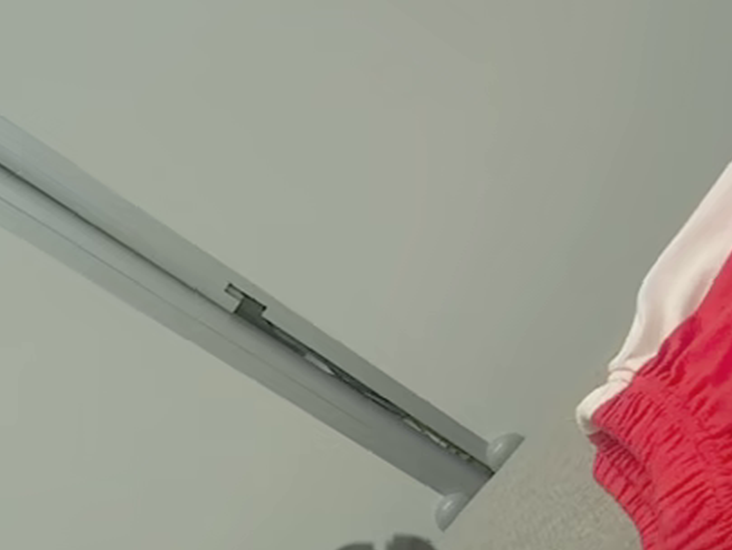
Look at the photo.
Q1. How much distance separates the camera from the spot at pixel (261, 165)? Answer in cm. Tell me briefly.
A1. It's roughly 71.3 cm from the lens.

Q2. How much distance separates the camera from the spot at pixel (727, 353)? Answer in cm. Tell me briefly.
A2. It's roughly 20.6 cm from the lens.

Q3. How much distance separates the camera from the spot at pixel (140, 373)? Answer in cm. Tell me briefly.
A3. It's roughly 74.9 cm from the lens.

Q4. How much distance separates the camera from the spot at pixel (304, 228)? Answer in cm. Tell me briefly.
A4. It's roughly 72.7 cm from the lens.

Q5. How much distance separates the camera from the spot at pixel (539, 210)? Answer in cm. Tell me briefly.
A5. It's roughly 72.9 cm from the lens.

